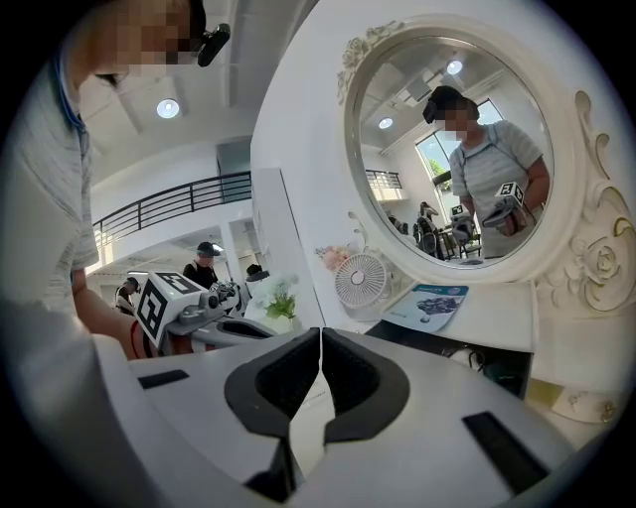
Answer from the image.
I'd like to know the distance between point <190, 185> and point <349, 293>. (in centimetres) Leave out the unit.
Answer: 476.6
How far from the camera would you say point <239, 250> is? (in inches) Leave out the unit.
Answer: 132.1
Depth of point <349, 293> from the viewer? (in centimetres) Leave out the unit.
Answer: 38.9
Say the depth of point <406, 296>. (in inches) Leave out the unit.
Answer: 11.3
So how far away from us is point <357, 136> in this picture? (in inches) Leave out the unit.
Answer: 16.0
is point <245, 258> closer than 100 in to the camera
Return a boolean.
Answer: False
